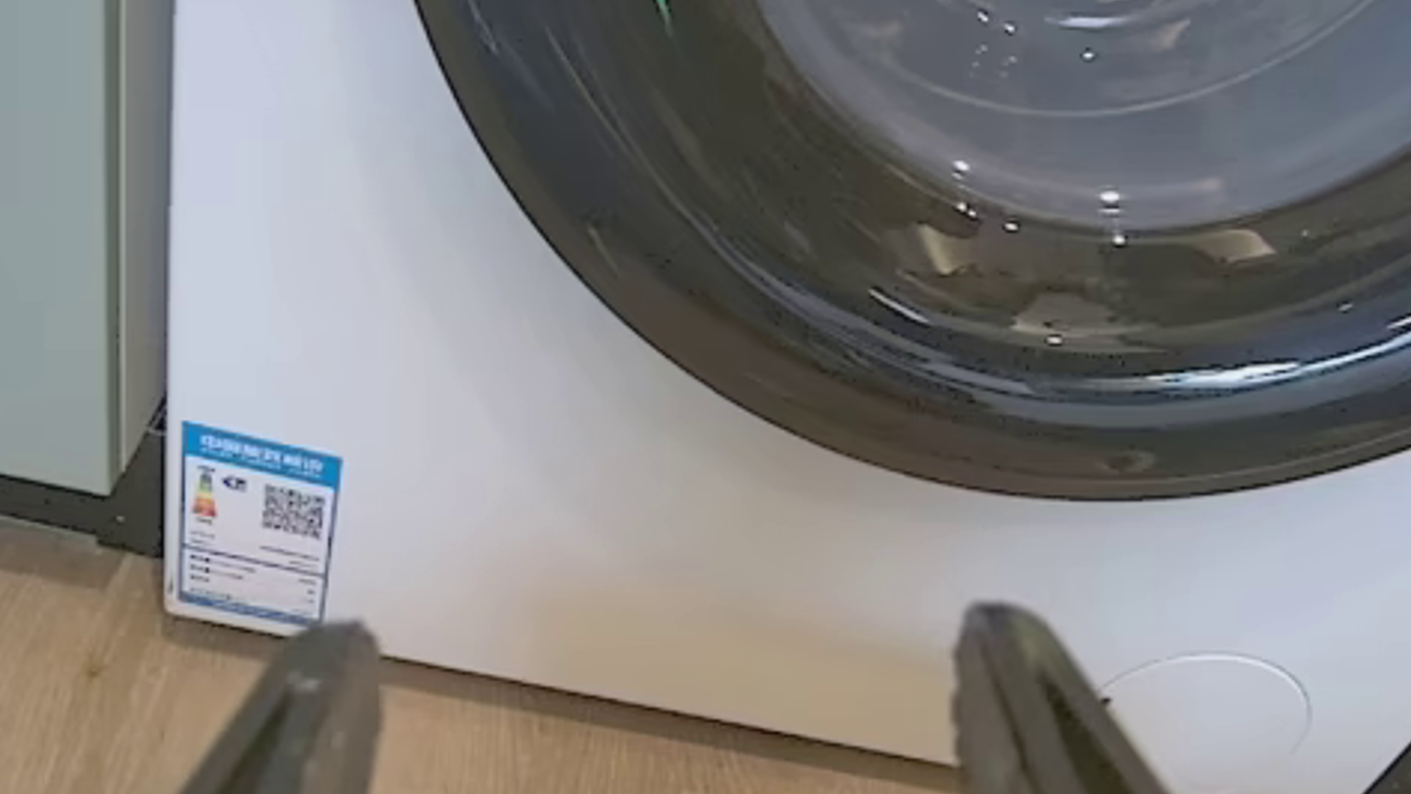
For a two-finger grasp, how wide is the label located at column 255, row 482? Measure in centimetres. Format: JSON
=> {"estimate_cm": 6.6}
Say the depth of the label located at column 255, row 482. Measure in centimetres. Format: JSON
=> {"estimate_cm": 62.5}
